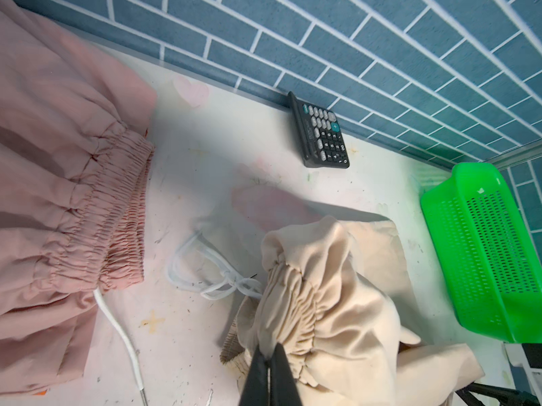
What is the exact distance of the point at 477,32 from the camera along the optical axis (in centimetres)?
34.7

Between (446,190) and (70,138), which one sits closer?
(70,138)

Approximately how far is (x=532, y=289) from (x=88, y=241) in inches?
34.04

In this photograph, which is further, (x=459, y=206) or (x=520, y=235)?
(x=520, y=235)

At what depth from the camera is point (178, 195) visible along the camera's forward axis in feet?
0.987

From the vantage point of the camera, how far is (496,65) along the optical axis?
0.403 m

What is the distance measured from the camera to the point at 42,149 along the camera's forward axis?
18.4cm

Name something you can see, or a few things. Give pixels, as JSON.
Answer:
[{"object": "soft beige shorts", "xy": [337, 298]}]

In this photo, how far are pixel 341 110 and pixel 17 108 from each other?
461 mm

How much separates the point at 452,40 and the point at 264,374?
0.475m

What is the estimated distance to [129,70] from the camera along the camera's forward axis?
272 millimetres

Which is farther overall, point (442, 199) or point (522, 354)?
point (442, 199)

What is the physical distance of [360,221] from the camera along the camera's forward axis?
0.426 metres

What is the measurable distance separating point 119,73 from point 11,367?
0.891 ft

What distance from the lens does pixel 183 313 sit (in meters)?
0.262

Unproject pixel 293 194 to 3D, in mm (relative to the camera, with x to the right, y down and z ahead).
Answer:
(38, -11, 393)

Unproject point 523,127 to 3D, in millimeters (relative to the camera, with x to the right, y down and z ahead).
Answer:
(604, -168, 568)

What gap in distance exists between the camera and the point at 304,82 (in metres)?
0.401
